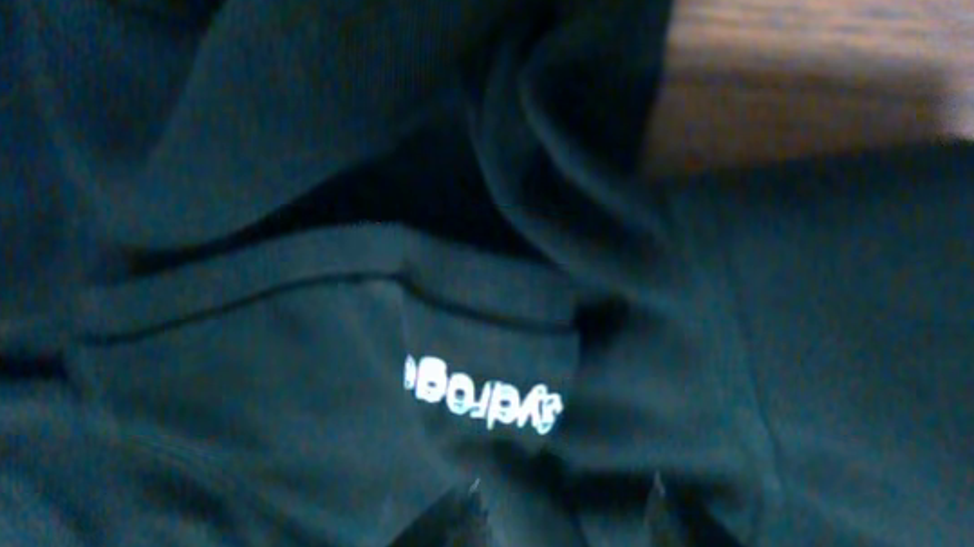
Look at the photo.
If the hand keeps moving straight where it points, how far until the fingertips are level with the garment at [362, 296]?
7.6cm
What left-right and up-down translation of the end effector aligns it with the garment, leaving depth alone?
left: 5.7cm, then up: 0.3cm
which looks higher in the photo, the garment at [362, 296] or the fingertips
the garment at [362, 296]
